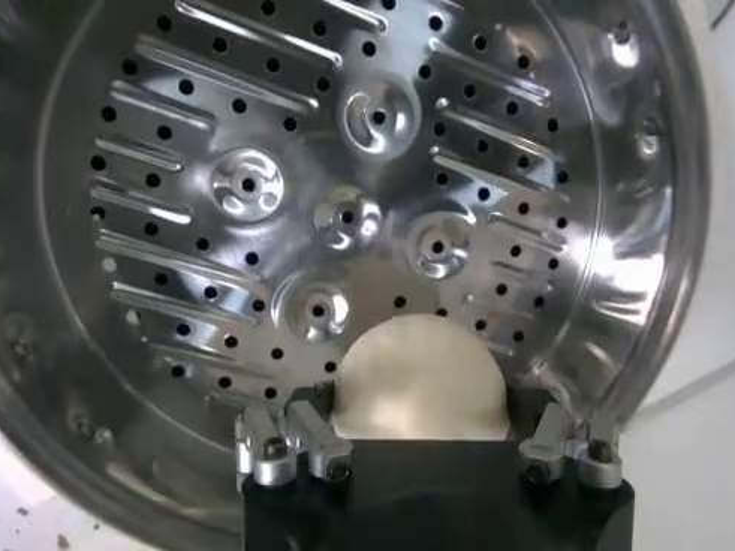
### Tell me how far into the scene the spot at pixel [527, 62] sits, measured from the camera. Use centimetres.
24.3 cm.

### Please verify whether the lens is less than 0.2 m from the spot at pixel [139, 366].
Nope.

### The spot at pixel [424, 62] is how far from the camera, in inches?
9.4 in.

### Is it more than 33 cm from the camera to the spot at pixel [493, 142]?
Nope.

